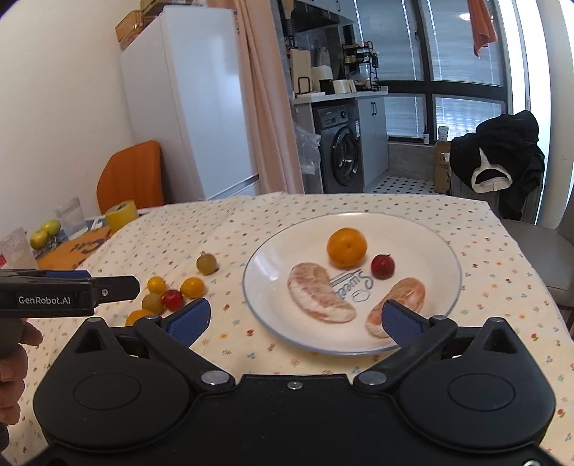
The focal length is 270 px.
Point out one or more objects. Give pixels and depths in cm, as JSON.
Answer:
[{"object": "small red fruit", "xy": [383, 266], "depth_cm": 25.6}, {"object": "pomelo wedge", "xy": [319, 298], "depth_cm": 22.8}, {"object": "white plate", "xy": [431, 308], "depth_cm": 19.6}]

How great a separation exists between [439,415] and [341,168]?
1.868m

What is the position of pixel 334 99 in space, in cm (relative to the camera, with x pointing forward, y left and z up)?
(158.0, -25.7, 90.6)

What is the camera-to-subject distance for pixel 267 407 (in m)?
0.047

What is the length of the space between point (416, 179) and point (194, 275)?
260.3 centimetres

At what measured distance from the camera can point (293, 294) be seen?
240mm

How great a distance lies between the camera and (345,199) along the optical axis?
1.523ft

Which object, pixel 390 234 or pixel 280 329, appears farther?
pixel 390 234

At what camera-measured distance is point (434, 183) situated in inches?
84.79

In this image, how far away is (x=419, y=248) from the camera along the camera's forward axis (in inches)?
10.45

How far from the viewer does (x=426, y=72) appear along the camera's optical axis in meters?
1.960

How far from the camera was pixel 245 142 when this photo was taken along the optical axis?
3.768 feet

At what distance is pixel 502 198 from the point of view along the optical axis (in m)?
0.825

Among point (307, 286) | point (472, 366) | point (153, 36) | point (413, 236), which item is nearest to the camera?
point (472, 366)

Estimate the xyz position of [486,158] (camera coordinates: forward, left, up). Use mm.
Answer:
(810, -743, 305)

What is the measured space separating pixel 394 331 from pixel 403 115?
279.4 cm

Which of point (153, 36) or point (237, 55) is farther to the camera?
point (237, 55)

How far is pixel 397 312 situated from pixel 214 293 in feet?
0.751
